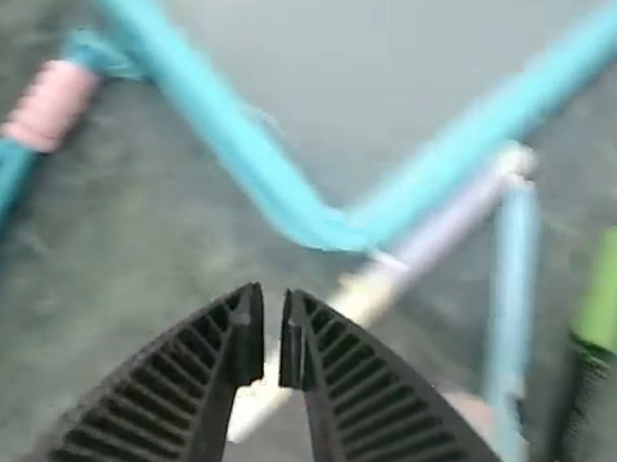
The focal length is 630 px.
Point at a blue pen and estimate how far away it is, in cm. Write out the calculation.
Position in the image: (518, 212)
Edge pixels: (490, 325), (530, 327)
Apparent size = sqrt((530 - 490)^2 + (327 - 325)^2) = 40 px
Physical size: about 1.4 cm
Distance = focal length * physical size / apparent size = 630 * 1.4 / 40 = 22.1 cm
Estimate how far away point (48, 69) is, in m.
0.214
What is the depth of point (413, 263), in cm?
21.2
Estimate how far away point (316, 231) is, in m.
0.208
